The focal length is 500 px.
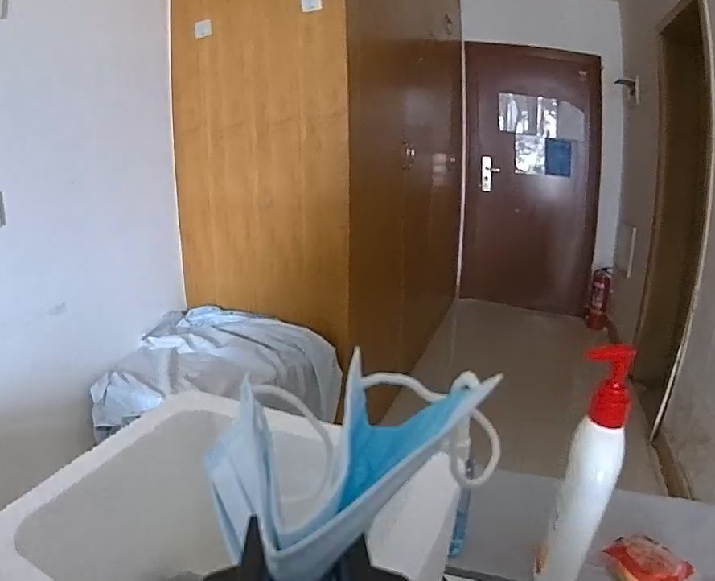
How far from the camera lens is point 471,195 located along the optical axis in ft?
12.129

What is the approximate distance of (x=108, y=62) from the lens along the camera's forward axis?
1175mm

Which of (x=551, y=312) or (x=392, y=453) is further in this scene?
(x=551, y=312)

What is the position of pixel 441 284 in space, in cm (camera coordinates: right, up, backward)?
(52.0, 4.8, -306.3)

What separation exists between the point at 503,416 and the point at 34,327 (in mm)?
1867

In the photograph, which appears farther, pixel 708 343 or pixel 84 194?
pixel 708 343

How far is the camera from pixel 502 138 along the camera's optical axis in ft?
11.523

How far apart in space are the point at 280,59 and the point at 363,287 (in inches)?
29.85

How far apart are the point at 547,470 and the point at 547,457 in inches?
3.78

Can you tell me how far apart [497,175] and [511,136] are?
0.325 m

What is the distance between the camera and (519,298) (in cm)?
374.7

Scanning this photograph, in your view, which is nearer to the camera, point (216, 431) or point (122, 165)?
point (216, 431)

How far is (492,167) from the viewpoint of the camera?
11.778ft

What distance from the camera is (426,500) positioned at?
7.81 inches

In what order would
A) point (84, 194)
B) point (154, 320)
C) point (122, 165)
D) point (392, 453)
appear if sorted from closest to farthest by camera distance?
point (392, 453) < point (84, 194) < point (122, 165) < point (154, 320)

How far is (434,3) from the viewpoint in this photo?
2.409 meters

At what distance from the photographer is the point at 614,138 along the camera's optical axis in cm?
321.8

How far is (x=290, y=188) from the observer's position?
142.0cm

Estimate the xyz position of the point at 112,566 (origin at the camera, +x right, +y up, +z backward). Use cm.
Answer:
(-13.2, -14.4, -21.1)

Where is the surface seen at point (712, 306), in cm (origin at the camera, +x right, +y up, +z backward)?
(133.7, 3.2, -150.8)

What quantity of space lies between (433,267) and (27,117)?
7.245ft

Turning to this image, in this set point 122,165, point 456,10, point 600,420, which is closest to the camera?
point 600,420

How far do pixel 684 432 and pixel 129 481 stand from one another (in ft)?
6.531
